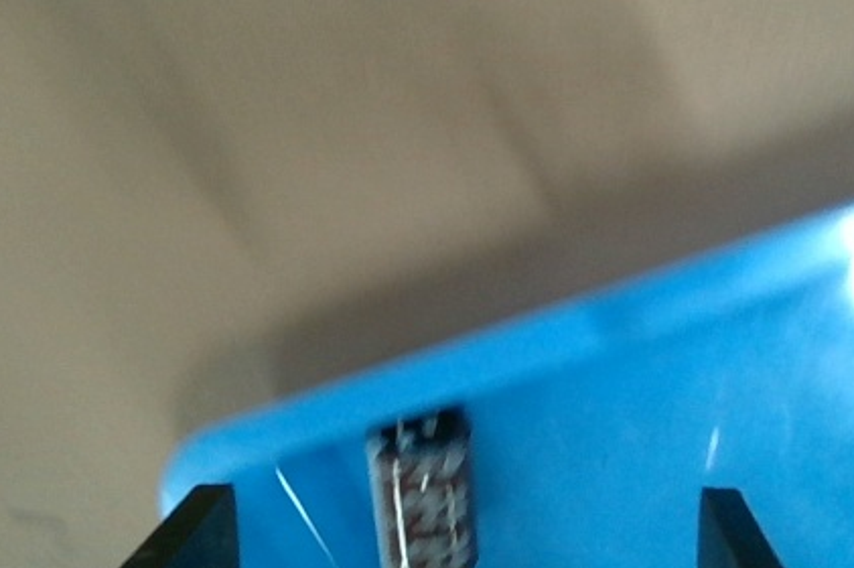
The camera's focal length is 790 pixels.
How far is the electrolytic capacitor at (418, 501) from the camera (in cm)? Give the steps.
Real size ≈ 2.8 cm
Edges: (374, 504), (472, 499)
Apparent size = √((472 − 374)² + (504 − 499)²) = 98 px
Depth = focal length × real size ÷ apparent size = 790 × 2.8 ÷ 98 = 22.6 cm
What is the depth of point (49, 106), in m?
0.220
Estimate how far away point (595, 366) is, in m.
0.221
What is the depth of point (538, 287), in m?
0.218
